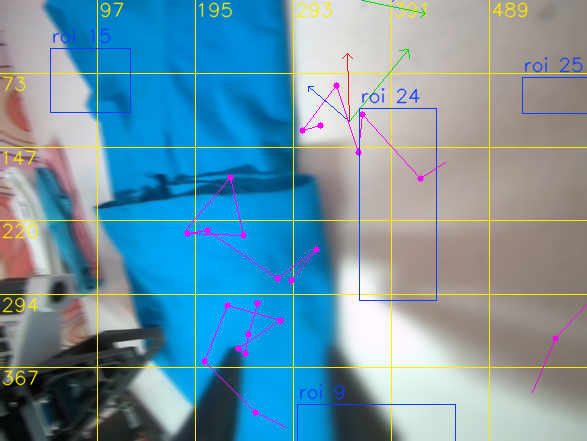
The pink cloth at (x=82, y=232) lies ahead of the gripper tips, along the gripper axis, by 0.292 m.
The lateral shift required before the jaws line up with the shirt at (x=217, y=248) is 0.036 m left.
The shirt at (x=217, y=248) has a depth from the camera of 0.147 m.
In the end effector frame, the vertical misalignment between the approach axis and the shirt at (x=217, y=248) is 0.007 m up.
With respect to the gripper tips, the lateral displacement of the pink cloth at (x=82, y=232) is 0.317 m left.
